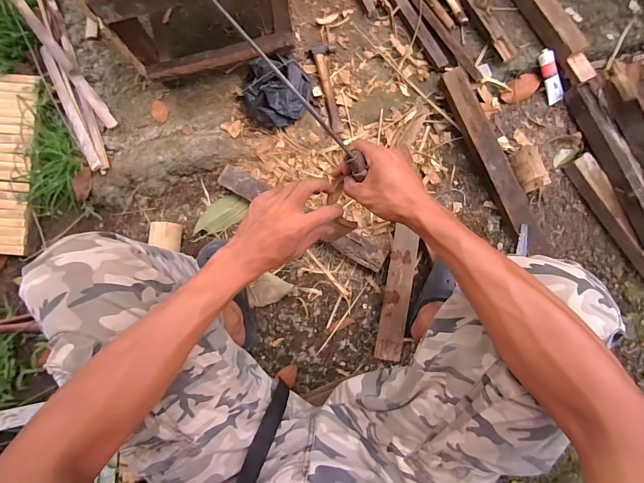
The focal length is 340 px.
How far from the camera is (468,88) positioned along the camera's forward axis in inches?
32.82

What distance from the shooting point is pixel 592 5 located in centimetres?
89.7

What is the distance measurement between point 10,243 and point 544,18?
1.456 m

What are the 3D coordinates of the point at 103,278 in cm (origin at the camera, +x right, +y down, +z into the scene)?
(-23.4, 4.0, 37.5)

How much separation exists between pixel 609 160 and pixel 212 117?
1.028 metres

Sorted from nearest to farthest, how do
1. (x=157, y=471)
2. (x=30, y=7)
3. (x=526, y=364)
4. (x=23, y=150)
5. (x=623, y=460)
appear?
(x=623, y=460), (x=526, y=364), (x=157, y=471), (x=23, y=150), (x=30, y=7)

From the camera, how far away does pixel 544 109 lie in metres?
0.896

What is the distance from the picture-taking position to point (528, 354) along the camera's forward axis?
0.961ft

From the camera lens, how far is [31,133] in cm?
86.2

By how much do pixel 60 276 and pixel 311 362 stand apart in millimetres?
593

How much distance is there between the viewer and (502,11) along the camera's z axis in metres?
0.919

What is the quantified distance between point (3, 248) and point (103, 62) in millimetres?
535

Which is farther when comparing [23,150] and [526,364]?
[23,150]

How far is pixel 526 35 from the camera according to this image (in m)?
0.903

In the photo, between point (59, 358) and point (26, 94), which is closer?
point (59, 358)

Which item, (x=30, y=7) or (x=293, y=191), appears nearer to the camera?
(x=293, y=191)

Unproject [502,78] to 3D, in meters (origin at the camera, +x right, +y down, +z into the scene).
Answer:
(0.492, -0.444, 0.892)

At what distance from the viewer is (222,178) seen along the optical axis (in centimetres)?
87.2

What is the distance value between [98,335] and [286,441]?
0.262 m

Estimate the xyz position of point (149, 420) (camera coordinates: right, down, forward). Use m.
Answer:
(-0.187, 0.196, 0.376)

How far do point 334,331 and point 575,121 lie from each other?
85.6 centimetres

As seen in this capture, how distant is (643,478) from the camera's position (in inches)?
8.61

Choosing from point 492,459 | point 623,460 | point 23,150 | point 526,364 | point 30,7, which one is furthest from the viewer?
point 30,7
